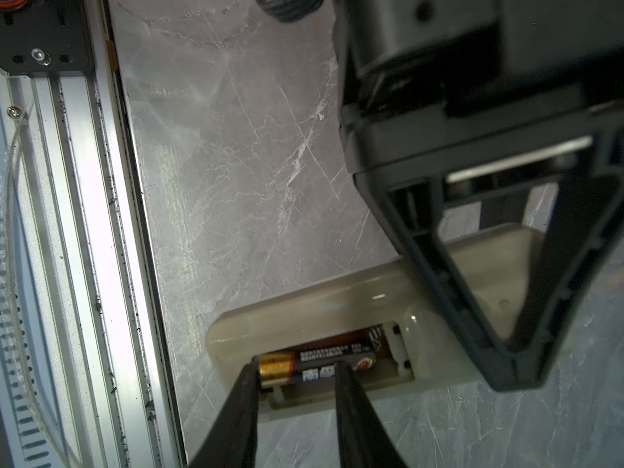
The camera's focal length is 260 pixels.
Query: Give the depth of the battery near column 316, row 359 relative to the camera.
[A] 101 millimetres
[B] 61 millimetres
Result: A
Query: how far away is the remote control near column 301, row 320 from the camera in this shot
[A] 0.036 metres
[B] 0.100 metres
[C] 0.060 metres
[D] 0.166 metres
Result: B
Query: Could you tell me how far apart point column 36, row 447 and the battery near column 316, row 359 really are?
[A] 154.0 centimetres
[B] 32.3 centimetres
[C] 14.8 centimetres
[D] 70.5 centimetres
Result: B
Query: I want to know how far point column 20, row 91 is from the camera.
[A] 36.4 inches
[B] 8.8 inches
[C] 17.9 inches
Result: B
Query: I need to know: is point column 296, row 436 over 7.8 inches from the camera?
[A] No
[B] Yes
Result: B
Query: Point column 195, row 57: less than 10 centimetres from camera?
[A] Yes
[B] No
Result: B
